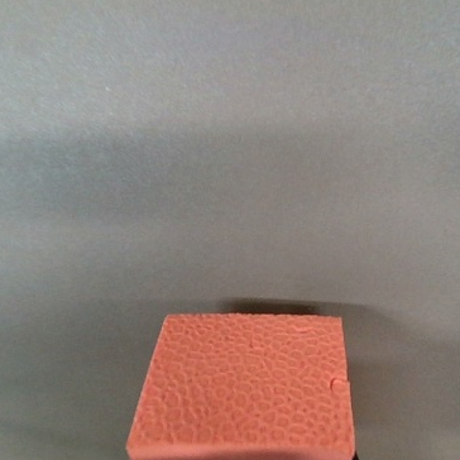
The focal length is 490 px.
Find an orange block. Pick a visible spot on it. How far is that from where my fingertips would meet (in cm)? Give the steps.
Where the fingertips would meet: at (250, 444), depth ≈ 16.4 cm
Orange block: at (242, 440), depth ≈ 12.5 cm
Forward = object depth - fingertip depth = 12.5 - 16.4 = -3.9 cm
Right of the fingertips ≈ 0.0 cm
Down from the fingertips ≈ -1.5 cm
Total distance = √(forward² + right² + down²) = √((-3.9)² + 0.0² + (-1.5)²) = 4.2 cm
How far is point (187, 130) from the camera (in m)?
0.172
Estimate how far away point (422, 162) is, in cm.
16.3
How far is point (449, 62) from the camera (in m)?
0.153
